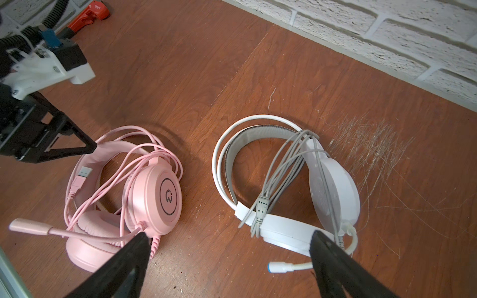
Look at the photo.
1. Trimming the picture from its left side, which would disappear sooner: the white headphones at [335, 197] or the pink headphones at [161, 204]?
the pink headphones
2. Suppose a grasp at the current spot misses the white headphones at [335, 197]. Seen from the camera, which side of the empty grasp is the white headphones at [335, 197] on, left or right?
right
